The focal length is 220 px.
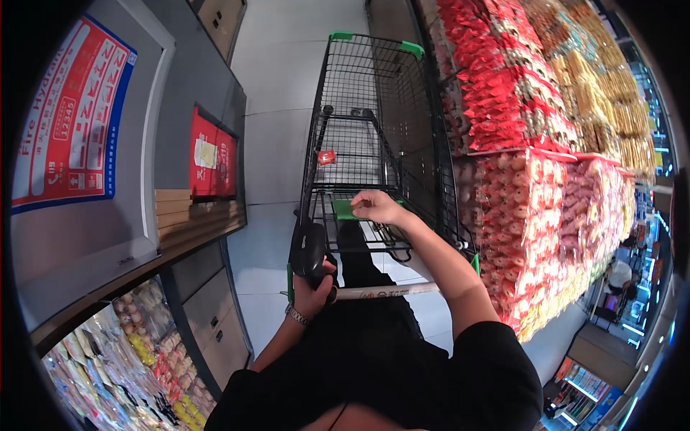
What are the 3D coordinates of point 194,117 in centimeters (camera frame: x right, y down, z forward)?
(-56.1, -38.6, 59.1)

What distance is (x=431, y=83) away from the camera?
2.146ft

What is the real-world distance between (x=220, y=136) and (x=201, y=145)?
0.677 feet

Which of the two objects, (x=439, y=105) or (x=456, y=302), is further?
(x=439, y=105)

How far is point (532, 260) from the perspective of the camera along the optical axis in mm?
375

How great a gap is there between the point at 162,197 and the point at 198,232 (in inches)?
9.01

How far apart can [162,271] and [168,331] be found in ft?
0.77

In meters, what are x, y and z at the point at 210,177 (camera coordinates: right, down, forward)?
(-0.603, -0.199, 0.818)

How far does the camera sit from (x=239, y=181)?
3.815 ft

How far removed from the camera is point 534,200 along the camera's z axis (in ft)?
1.21

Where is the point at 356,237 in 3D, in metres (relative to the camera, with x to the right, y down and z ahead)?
(0.040, 0.073, 1.107)

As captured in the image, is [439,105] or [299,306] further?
[439,105]

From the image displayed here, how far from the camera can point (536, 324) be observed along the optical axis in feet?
1.45

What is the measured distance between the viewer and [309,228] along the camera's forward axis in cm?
40.3

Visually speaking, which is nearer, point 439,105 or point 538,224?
point 538,224

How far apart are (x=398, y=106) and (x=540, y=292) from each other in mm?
896

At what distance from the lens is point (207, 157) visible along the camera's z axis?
73.9 centimetres

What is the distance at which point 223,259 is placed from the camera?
1.19 m

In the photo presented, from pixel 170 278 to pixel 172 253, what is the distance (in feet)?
1.03

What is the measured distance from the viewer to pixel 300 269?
14.50 inches

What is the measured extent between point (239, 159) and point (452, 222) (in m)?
1.13
